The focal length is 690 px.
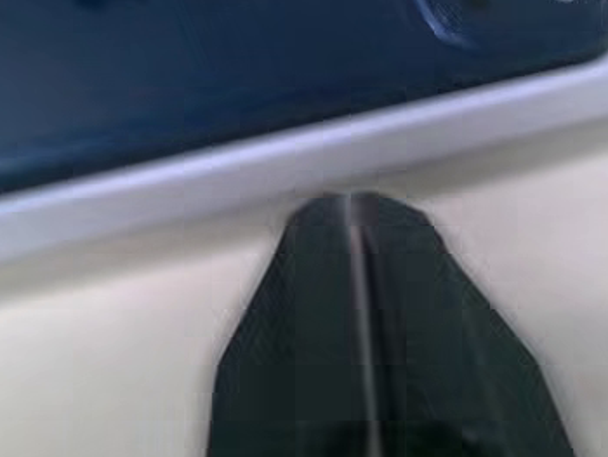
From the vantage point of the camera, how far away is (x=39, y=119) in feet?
0.41

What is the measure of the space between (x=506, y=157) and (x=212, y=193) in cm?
6.6

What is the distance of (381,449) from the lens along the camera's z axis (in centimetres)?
6.5

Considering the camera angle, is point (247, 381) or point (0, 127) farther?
point (0, 127)

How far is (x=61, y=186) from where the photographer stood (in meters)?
0.12

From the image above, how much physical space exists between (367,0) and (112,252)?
0.07 metres

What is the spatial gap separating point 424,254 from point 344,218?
0.48 inches

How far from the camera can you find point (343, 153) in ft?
0.45

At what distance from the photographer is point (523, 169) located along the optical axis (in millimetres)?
151

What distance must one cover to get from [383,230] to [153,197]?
6.1 cm

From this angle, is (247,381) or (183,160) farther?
(183,160)

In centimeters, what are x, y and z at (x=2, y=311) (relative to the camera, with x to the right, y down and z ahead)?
(-5.6, 1.5, 12.8)

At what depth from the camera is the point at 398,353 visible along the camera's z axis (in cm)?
6.7

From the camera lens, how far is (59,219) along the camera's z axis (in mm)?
127

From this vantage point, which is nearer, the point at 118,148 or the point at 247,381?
the point at 247,381

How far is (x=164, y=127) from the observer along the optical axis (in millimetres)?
127

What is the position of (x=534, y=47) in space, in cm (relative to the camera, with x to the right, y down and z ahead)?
(4.9, -3.9, 14.5)

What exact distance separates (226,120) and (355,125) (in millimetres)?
26

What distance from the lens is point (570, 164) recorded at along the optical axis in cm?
15.2

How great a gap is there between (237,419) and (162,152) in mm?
75

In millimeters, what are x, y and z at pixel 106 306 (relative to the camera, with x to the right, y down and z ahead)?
(-37, 15, 129)
